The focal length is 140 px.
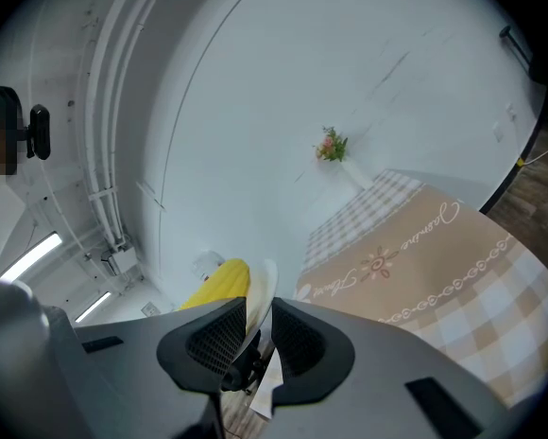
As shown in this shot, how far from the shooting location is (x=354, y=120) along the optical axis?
1.979 feet

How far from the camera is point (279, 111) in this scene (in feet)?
2.29

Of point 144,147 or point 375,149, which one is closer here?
point 375,149

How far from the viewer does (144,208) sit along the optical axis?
5.464ft

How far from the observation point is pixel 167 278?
2.54 metres

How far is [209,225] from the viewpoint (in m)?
1.28

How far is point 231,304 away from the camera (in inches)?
3.51

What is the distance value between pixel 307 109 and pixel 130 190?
8.631ft

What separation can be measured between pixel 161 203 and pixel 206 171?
94.8cm

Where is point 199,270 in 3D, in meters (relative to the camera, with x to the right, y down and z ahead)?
(-0.757, 0.518, 1.305)

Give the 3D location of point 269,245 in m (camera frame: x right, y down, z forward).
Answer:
(-0.033, 0.207, 1.127)

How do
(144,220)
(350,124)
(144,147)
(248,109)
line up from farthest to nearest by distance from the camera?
1. (144,220)
2. (144,147)
3. (248,109)
4. (350,124)

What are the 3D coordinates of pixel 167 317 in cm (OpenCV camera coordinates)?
(-5.9, 5.5, 5.8)

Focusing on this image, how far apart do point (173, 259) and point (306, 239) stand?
2.15 metres

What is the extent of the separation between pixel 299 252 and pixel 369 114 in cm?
95.5

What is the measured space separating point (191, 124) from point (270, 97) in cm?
64.6

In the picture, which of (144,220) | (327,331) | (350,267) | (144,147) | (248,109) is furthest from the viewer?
(144,220)

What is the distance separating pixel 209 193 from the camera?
3.642ft

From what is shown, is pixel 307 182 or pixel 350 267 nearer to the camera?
pixel 350 267

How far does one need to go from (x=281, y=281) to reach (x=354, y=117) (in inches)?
52.23

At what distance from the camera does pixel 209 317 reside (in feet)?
0.22

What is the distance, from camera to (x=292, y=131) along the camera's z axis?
0.73 metres

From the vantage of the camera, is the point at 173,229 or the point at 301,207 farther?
the point at 173,229
